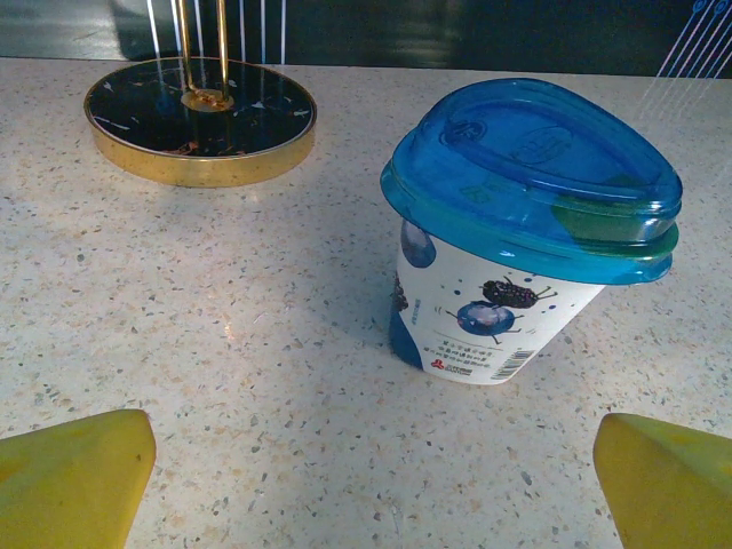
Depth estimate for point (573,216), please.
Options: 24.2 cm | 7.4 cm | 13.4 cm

13.4 cm

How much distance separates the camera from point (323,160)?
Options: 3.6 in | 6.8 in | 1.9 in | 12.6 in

12.6 in

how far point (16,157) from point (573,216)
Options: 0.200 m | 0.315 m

0.315 m

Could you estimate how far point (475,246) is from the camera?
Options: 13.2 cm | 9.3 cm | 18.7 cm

13.2 cm

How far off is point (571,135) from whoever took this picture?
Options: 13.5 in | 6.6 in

6.6 in

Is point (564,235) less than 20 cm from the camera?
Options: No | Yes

Yes

